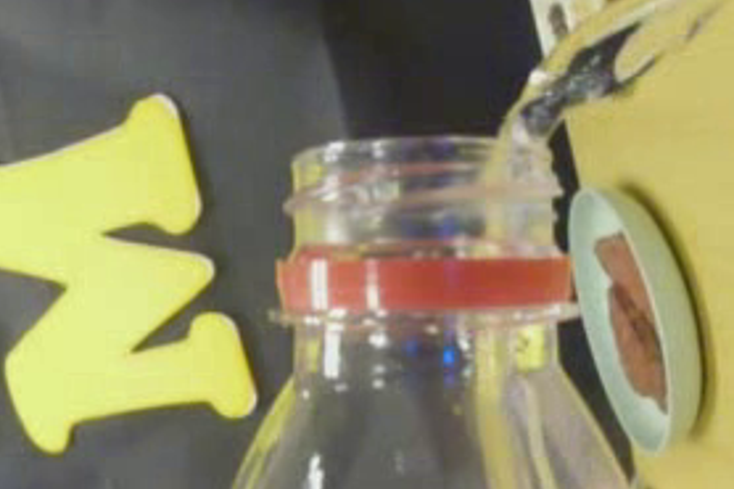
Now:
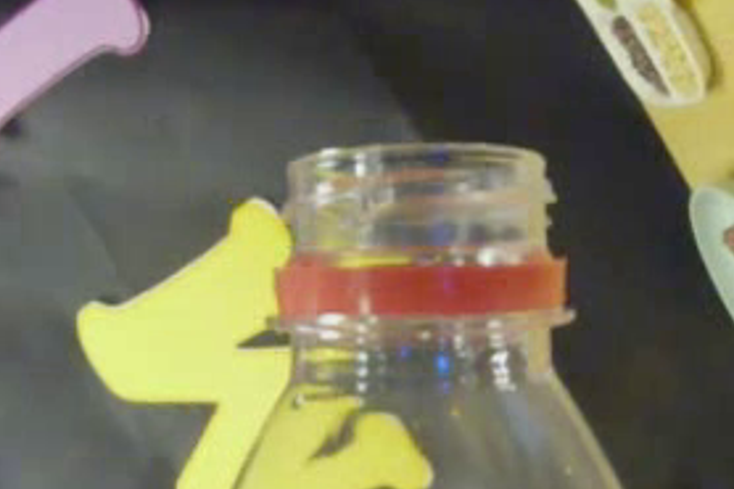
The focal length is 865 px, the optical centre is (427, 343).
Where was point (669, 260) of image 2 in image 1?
hidden
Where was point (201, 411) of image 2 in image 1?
[49, 288]
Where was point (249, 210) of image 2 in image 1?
[152, 104]
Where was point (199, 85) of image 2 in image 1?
out of view
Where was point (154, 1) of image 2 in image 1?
out of view
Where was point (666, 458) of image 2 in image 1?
hidden
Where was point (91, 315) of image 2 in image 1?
out of view
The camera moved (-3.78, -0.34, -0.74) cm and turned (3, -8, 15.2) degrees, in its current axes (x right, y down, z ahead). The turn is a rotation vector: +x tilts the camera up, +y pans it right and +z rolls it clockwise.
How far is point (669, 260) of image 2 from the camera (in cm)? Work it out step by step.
In image 1: hidden, so can't triangulate
Estimated depth: about 77.3 cm
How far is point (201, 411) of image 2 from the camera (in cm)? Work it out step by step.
In image 1: (49, 288)
Lens distortion: too large to triangulate
Estimated depth: about 90.1 cm
